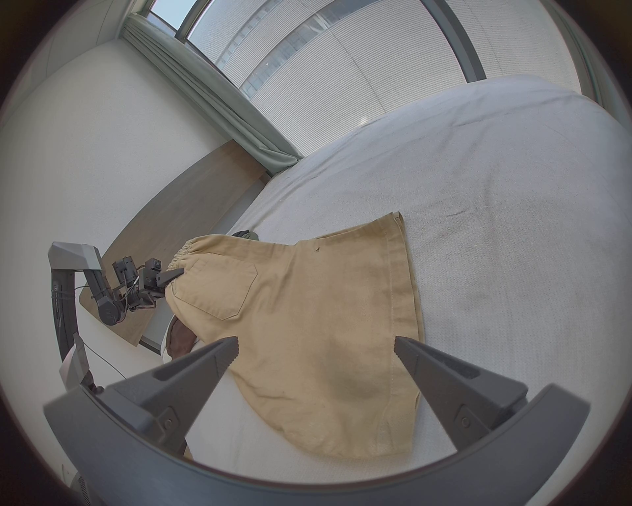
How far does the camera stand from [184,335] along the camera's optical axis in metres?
0.390

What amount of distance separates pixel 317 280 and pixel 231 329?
16.2 centimetres

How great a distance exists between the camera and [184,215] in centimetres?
83.6

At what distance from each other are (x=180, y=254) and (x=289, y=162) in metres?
1.061

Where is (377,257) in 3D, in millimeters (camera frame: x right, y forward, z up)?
(77, 201, -4)

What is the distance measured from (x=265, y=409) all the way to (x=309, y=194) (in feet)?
1.669

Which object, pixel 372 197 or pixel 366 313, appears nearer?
pixel 366 313

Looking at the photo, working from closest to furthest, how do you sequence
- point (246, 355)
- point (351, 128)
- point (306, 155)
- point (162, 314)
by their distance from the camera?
point (246, 355) < point (162, 314) < point (351, 128) < point (306, 155)

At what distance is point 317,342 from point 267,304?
11.4 centimetres

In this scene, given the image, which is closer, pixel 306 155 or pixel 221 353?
pixel 221 353

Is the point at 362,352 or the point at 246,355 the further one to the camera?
the point at 246,355

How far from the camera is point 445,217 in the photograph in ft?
0.557

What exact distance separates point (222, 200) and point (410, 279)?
118.0cm

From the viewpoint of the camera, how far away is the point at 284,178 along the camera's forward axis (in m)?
0.958

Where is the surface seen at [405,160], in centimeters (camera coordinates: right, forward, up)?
(19.2, 30.6, 19.7)

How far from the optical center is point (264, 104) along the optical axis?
941 millimetres

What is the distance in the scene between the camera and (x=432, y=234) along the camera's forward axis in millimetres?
171

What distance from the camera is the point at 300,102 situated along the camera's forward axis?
905 mm

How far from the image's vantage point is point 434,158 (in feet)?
0.814

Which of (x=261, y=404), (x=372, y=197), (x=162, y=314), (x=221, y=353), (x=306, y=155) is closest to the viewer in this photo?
(x=221, y=353)

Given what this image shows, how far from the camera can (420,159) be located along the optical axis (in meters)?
0.275

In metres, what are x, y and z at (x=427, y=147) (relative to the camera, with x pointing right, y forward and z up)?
(0.242, 0.286, 0.227)

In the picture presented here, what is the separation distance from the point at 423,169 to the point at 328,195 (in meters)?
0.229
